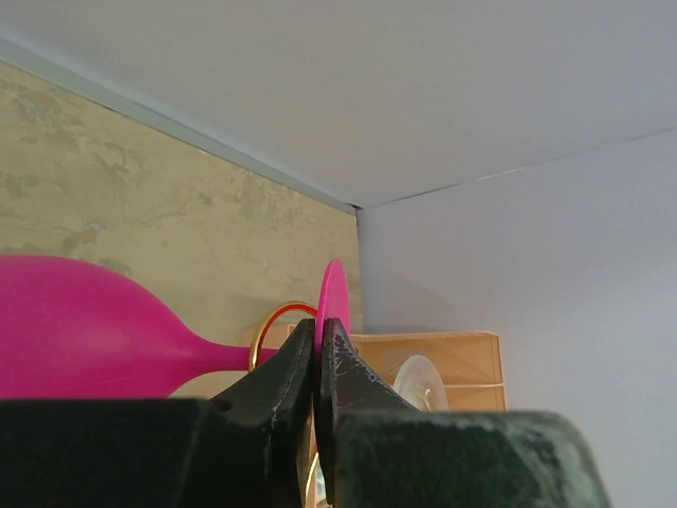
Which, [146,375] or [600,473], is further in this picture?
[600,473]

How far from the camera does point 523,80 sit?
0.514 metres

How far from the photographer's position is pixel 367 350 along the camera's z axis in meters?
0.798

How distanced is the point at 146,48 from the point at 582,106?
0.564 meters

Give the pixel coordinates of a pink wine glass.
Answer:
(73, 328)

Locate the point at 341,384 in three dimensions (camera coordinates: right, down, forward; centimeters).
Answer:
(-0.1, 2.6, 8.6)

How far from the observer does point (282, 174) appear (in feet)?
2.354

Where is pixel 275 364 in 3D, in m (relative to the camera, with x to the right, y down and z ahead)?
(-0.016, 0.025, 0.098)

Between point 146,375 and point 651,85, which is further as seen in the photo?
point 651,85

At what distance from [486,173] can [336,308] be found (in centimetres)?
70.8

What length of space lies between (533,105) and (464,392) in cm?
45.6

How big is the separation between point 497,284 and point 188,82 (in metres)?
0.613

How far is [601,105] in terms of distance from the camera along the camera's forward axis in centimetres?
57.4

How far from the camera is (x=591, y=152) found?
0.714 meters

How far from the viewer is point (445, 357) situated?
0.714 metres

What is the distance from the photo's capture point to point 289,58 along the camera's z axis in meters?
0.455

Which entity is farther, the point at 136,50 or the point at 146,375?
the point at 136,50

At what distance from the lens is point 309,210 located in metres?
0.765
